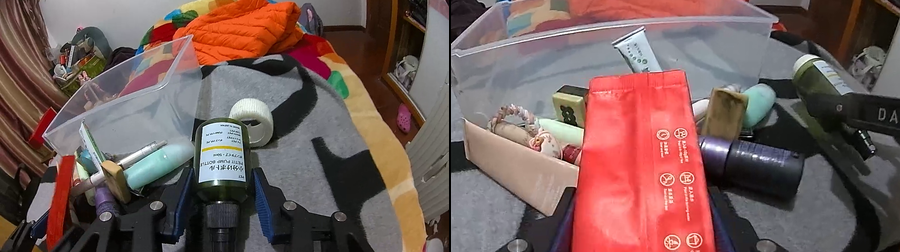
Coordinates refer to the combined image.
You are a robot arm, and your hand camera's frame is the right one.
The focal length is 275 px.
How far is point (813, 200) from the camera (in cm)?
14.0
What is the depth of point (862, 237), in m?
0.11
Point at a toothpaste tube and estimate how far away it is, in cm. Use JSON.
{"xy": [638, 53], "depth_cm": 17.5}
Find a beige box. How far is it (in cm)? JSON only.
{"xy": [518, 161], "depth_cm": 15.0}
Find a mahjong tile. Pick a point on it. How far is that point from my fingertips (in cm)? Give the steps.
Where the fingertips would meet: at (642, 195), depth: about 13.1 cm
Mahjong tile: at (568, 103), depth: about 18.0 cm
Ahead = object depth - fingertip depth = 18.0 - 13.1 = 4.9 cm
Right of the fingertips: about -5.0 cm
Down from the fingertips: about -4.9 cm
Total distance = sqrt(ahead^2 + right^2 + down^2) = sqrt(4.9^2 + (-5.0)^2 + (-4.9)^2) = 8.5 cm
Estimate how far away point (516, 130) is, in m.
0.18
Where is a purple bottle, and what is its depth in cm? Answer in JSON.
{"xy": [755, 164], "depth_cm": 13.8}
